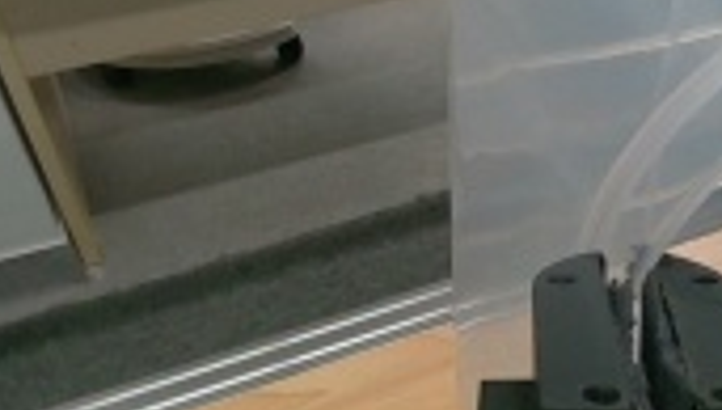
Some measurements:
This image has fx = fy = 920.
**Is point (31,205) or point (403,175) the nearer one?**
point (31,205)

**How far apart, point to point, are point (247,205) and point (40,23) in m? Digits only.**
0.4

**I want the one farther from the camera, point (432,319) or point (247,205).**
point (247,205)

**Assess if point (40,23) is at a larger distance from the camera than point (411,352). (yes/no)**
yes

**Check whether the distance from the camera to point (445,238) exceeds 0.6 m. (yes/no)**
yes

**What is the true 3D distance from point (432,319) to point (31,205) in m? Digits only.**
0.6

